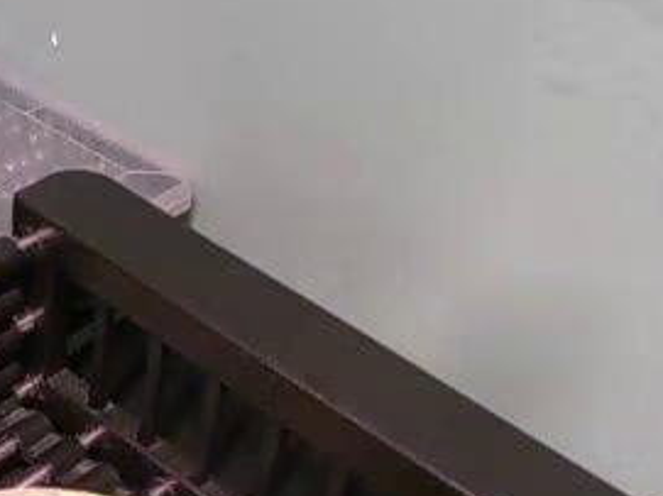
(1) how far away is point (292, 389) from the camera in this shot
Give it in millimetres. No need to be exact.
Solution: It's roughly 252mm from the lens.
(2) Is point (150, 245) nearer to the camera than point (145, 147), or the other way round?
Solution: Point (150, 245) is nearer.
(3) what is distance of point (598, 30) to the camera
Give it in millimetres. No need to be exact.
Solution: Approximately 289mm.
